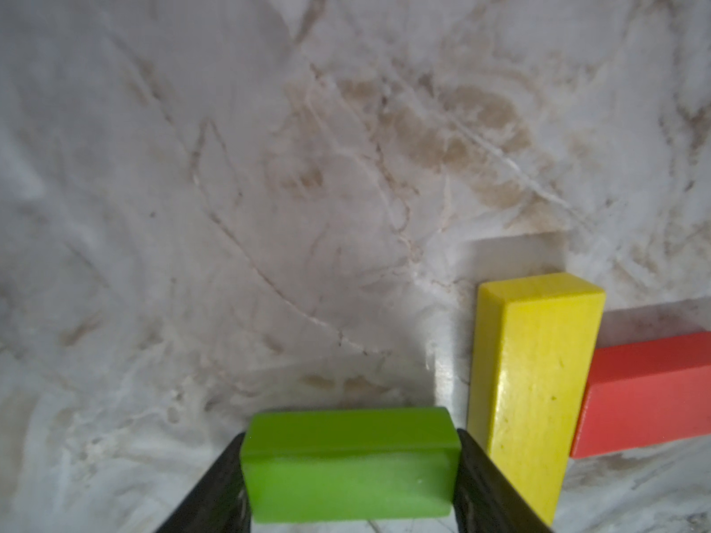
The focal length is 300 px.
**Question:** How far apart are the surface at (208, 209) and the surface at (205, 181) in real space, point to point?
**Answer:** 0.006 m

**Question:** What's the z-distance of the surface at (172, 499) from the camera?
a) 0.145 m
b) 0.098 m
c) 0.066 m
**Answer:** b

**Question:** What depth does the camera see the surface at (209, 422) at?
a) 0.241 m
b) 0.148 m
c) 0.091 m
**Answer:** c

